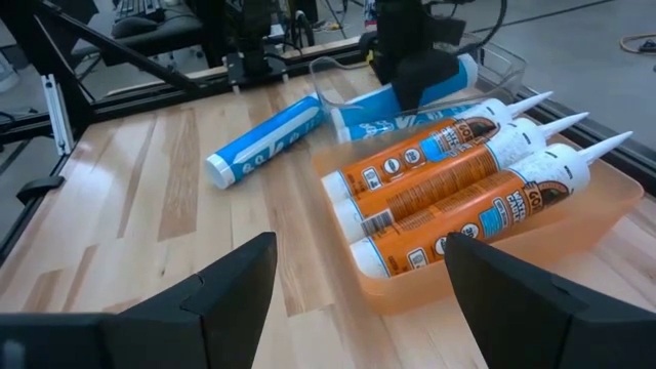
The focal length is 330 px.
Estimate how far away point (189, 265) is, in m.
0.361
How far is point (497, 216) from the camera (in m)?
0.276
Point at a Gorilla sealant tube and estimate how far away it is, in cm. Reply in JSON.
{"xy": [547, 175], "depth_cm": 27.6}
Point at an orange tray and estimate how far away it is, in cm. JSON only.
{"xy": [566, 230], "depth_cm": 25.9}
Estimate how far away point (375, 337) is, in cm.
27.4
